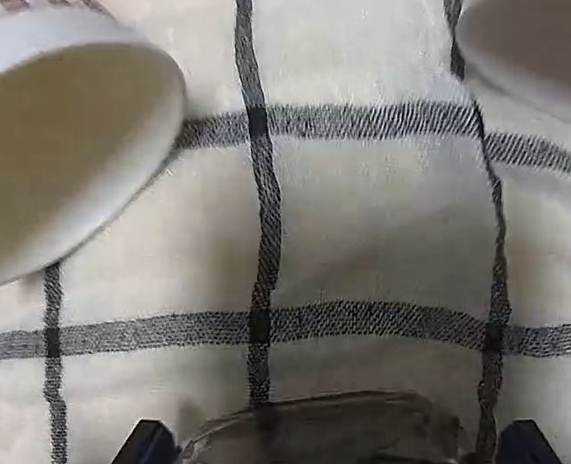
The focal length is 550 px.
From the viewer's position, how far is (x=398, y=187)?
12.8 centimetres

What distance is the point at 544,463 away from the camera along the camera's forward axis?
0.268 feet

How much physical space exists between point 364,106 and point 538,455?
8.8 cm

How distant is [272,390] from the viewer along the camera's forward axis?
0.13m

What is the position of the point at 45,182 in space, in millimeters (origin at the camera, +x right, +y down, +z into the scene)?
(-55, -12, 117)

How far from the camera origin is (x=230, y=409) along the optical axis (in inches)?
5.25

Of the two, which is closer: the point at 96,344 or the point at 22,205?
the point at 22,205

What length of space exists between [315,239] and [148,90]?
52 millimetres

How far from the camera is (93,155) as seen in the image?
4.81 inches

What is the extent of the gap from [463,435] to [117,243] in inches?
4.01

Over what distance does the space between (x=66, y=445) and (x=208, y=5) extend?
0.13m

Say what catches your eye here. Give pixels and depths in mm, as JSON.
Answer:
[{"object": "checked cloth", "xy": [368, 254], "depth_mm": 129}]

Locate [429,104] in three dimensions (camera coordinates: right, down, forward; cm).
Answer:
(3.4, -3.2, 12.7)

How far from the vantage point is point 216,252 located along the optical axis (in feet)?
0.44

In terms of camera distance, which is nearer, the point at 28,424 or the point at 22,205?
the point at 22,205

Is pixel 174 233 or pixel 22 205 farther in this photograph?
pixel 174 233

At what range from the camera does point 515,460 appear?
0.288 feet

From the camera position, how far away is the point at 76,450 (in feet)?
0.46
